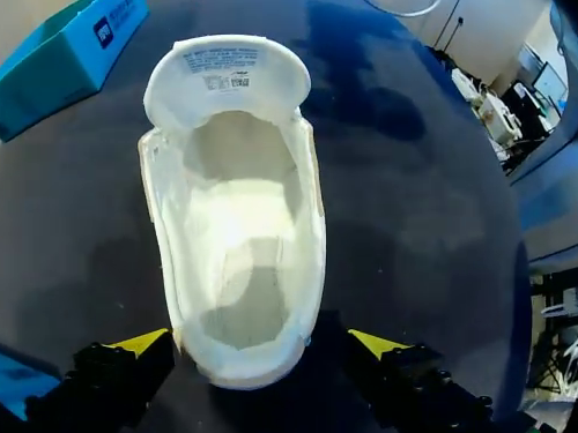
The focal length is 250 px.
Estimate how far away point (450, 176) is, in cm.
22.6
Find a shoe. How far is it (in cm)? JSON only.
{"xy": [234, 211], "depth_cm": 20.2}
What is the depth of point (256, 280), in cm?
19.5
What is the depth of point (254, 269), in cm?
19.7
